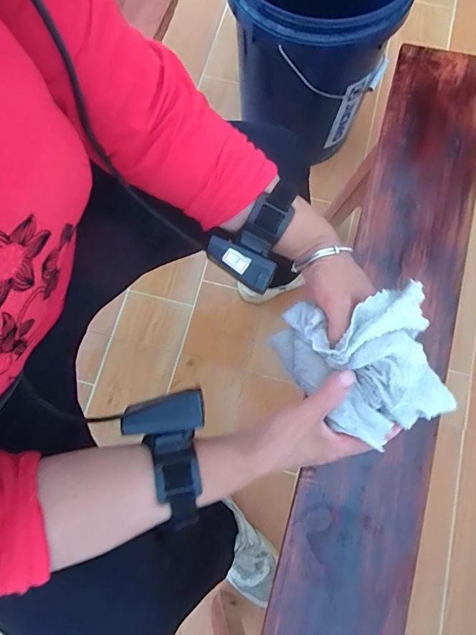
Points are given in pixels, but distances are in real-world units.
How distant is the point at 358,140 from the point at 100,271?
2.973 ft

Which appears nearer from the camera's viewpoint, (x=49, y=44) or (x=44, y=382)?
(x=49, y=44)

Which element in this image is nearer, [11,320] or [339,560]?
[11,320]

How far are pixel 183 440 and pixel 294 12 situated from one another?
0.620 m

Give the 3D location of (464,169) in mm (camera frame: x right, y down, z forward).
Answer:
(311, -204, 550)

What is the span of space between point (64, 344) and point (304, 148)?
0.671 m

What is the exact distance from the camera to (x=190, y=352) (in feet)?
2.740

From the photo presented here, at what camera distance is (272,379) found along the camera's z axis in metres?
0.799

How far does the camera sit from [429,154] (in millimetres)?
564

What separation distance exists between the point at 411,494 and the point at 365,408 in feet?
0.580

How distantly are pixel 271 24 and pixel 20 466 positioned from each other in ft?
2.229

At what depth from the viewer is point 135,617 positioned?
38.2 cm

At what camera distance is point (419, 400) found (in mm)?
334

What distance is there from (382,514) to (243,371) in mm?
414

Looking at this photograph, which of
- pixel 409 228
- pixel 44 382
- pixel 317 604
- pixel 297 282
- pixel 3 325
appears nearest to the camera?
pixel 3 325

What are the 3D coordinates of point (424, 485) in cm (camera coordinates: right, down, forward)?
(21.0, 18.9, 44.9)

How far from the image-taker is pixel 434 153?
0.563 meters

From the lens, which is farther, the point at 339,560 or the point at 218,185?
the point at 339,560

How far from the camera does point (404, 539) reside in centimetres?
43.6

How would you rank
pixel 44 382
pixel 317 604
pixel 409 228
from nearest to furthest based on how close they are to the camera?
pixel 44 382
pixel 317 604
pixel 409 228

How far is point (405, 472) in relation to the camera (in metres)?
0.452

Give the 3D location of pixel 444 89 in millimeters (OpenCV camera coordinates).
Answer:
(304, -336, 587)

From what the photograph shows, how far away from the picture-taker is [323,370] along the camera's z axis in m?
0.373
